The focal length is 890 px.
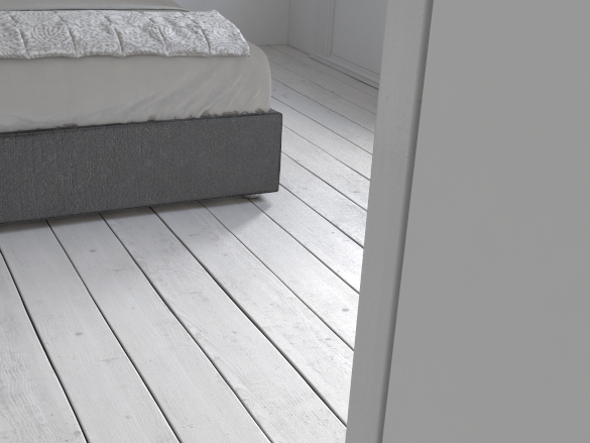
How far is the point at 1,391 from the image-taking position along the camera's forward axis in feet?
6.43

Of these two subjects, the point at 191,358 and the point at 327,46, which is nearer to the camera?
the point at 191,358

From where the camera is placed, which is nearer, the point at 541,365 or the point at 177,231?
the point at 541,365

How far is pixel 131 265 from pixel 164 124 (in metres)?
0.51

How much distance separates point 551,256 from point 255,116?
2600 millimetres

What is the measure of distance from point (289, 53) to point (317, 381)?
12.2ft

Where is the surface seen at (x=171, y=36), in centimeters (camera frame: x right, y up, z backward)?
(-38, 58, -282)

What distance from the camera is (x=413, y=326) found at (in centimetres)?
54

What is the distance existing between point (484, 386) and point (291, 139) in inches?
133

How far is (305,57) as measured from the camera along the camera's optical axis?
544cm

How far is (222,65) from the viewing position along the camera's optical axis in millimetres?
2876

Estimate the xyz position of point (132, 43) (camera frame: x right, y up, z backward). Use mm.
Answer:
(-494, 539, -2742)

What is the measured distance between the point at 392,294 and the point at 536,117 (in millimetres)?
188

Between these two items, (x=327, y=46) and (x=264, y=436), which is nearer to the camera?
(x=264, y=436)

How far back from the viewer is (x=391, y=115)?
0.55 meters

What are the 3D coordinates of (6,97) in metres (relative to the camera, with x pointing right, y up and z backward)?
(-0.82, 0.35, -2.57)

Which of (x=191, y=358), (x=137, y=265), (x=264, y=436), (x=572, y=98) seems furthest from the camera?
(x=137, y=265)

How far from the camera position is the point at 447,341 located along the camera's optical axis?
1.66 ft

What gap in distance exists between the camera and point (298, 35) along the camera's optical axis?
5628 mm

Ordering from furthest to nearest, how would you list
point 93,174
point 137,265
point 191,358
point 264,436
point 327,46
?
point 327,46
point 93,174
point 137,265
point 191,358
point 264,436

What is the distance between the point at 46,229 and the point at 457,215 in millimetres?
2469

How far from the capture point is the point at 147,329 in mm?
2246

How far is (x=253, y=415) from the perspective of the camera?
1925mm
